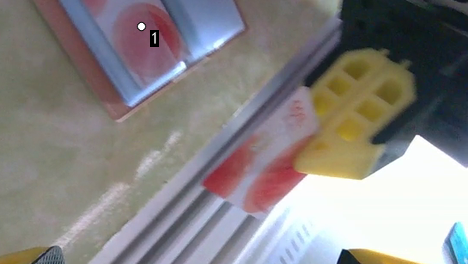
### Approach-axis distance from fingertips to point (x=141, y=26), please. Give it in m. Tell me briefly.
0.18 metres from the fingertips.

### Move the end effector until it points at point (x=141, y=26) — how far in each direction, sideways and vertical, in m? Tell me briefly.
Translate 0.04 metres to the left and 0.02 metres up.

